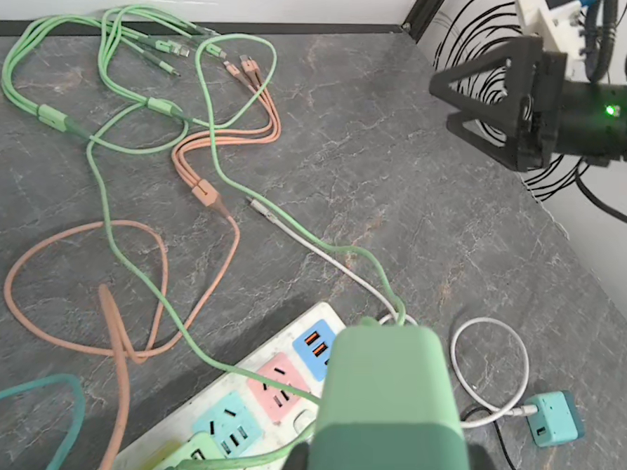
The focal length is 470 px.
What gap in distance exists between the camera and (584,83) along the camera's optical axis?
330 mm

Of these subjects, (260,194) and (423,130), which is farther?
(423,130)

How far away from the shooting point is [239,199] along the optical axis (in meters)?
0.449

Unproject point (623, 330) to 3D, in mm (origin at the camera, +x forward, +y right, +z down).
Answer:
(568, 404, 117)

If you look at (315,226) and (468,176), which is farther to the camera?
(468,176)

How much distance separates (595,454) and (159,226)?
45.9cm

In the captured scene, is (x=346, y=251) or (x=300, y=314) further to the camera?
(x=346, y=251)

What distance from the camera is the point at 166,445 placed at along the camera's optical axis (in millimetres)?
306

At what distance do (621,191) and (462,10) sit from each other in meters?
0.363

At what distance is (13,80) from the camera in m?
0.426

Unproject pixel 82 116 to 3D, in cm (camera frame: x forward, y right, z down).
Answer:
(43.2, -19.1, -9.7)

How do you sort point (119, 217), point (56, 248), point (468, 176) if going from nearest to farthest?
point (56, 248) < point (119, 217) < point (468, 176)

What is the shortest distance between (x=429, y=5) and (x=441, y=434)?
2.566 ft

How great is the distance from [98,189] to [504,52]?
1.079 ft

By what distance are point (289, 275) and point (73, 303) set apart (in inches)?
6.23

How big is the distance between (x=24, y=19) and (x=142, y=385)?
0.358m

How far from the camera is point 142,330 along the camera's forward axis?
361mm

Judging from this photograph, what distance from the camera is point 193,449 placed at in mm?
267

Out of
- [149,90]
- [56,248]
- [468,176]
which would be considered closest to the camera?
[56,248]

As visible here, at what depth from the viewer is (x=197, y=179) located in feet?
1.378

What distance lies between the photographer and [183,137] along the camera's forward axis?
0.458 metres

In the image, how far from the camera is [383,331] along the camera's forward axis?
105 mm

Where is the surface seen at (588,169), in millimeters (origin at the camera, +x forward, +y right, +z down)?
(624, 399, -88)
